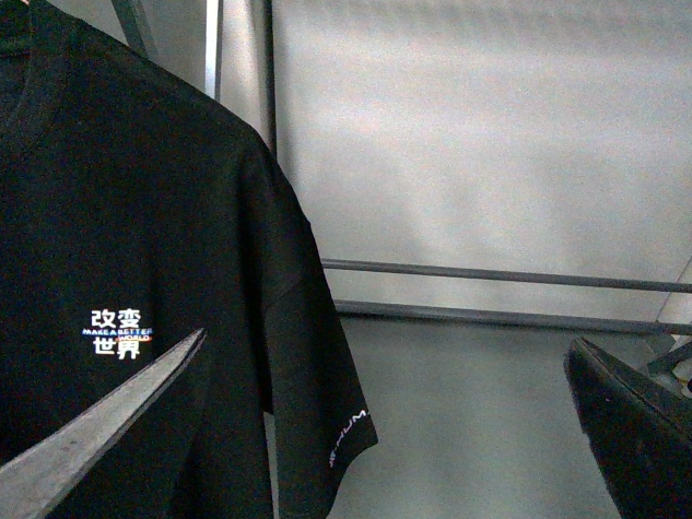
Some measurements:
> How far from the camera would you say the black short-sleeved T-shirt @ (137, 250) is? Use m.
0.314 m
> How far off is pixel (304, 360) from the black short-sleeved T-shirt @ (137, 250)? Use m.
0.152 m
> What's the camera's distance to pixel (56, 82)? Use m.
0.257 m
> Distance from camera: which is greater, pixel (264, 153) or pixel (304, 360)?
pixel (304, 360)
